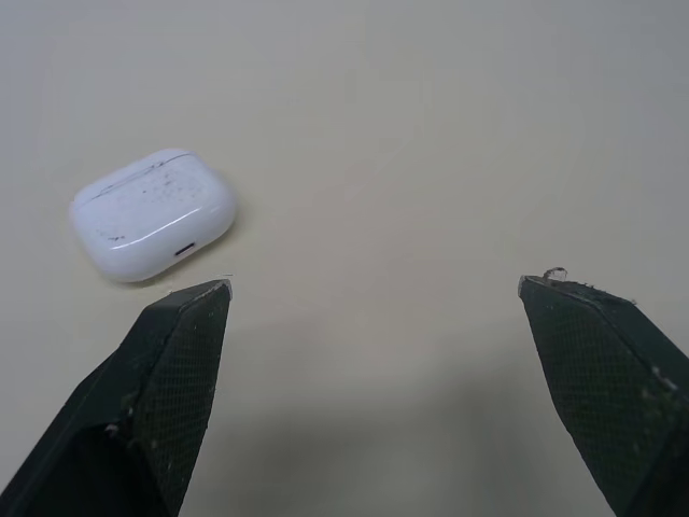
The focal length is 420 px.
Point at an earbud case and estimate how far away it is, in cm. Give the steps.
Pixel: (154, 213)
Edge pixels: (86, 250), (219, 177)
Size in the image = √((219 − 86)² + (250 − 177)²) = 152 px
Real size ≈ 4.8 cm
Depth = focal length × real size / size in the image = 420 × 4.8 / 152 = 13.3 cm
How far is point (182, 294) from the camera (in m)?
0.086
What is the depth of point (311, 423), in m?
0.094
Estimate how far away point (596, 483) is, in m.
0.071
